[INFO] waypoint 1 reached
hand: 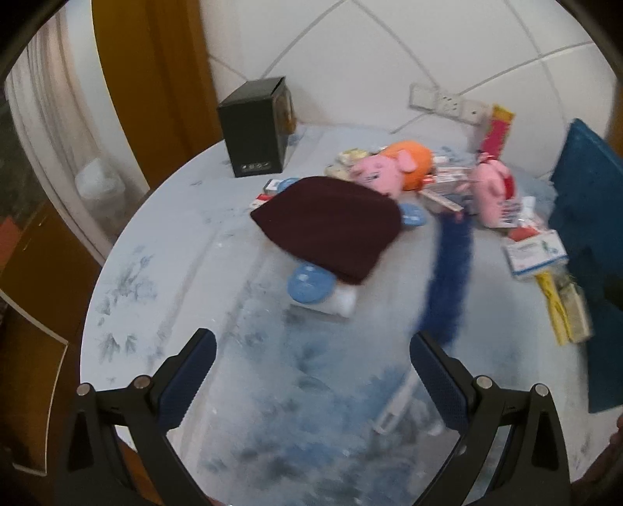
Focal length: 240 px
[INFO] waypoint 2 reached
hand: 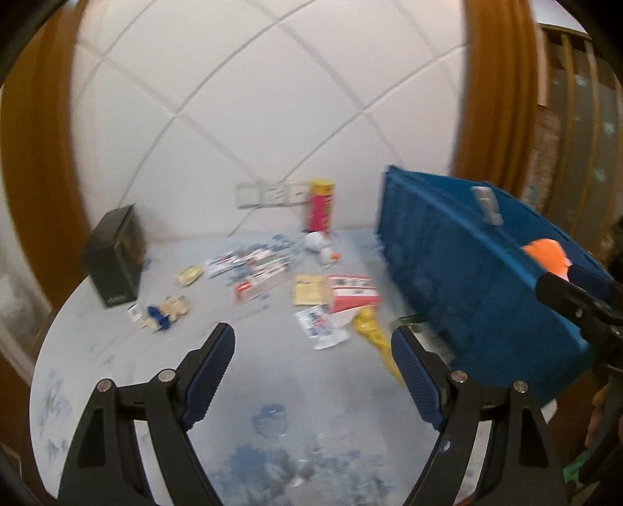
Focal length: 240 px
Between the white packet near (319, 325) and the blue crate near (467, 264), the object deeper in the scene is the white packet.
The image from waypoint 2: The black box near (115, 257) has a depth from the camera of 434 millimetres.
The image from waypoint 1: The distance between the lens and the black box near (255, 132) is 424 millimetres.
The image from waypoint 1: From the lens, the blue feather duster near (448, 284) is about 310 millimetres away.
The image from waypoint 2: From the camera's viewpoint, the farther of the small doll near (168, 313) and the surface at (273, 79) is the surface at (273, 79).
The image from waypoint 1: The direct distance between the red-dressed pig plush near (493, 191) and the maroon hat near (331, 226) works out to 294 millimetres.
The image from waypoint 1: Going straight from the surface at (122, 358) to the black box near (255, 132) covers 478 millimetres.
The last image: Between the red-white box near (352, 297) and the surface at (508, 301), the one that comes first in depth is the surface at (508, 301).
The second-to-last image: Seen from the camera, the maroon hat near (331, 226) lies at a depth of 309 millimetres.
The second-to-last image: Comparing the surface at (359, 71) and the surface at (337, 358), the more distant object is the surface at (359, 71).
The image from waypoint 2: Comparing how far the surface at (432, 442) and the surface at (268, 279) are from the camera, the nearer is the surface at (432, 442).
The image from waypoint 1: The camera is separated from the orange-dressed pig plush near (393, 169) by 389 millimetres.
